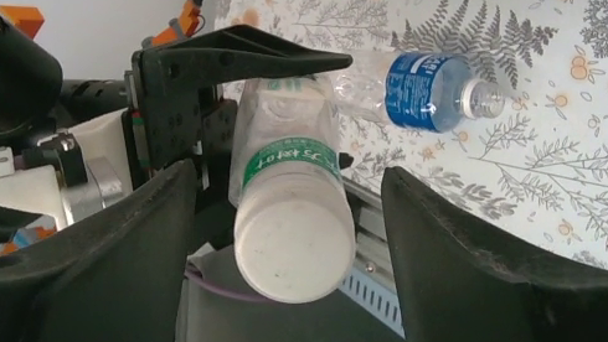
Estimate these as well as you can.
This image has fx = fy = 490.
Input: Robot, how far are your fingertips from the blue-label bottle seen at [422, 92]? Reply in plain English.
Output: Close to 25.7 centimeters.
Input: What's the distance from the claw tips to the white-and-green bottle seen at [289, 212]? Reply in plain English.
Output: I'd put it at 1.6 centimeters.
